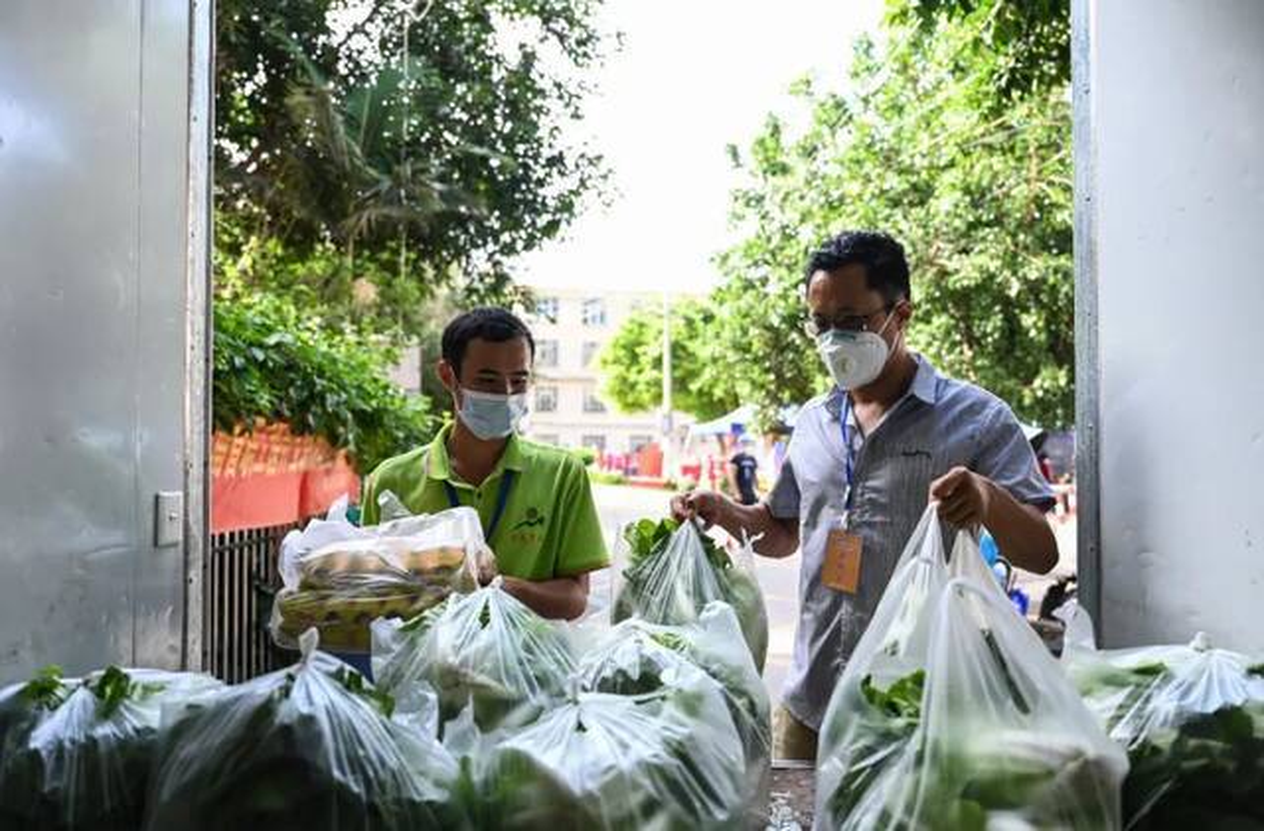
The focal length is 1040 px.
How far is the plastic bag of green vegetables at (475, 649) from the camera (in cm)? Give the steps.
Edge pixels: (389, 695), (561, 623)
True size ≈ 23.8 cm
Apparent size = sqrt((561 - 389)^2 + (695 - 623)^2) = 186 px
Distance from the camera = focal length * true size / apparent size = 1040 * 23.8 / 186 = 133.1 cm
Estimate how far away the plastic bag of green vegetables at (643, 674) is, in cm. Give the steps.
Edge pixels: (584, 656), (760, 826)
True size ≈ 32.8 cm
Apparent size = sqrt((760 - 584)^2 + (826 - 656)^2) = 245 px
Distance from the camera = focal length * true size / apparent size = 1040 * 32.8 / 245 = 139.2 cm
